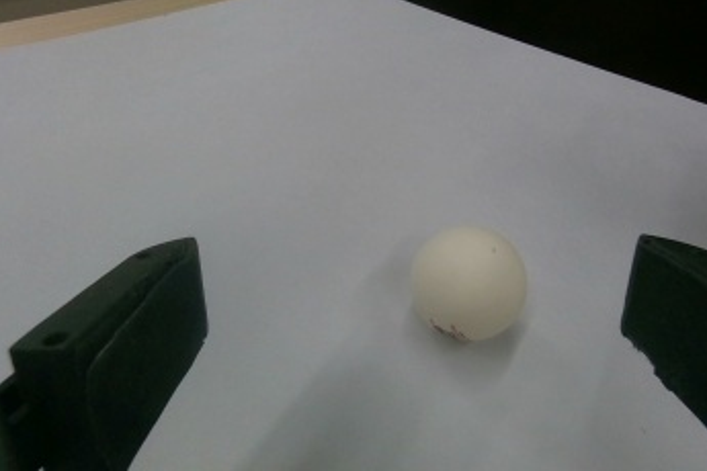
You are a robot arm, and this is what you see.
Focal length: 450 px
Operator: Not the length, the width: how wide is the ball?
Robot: roughly 37 millimeters
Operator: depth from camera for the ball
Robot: Around 140 millimeters.
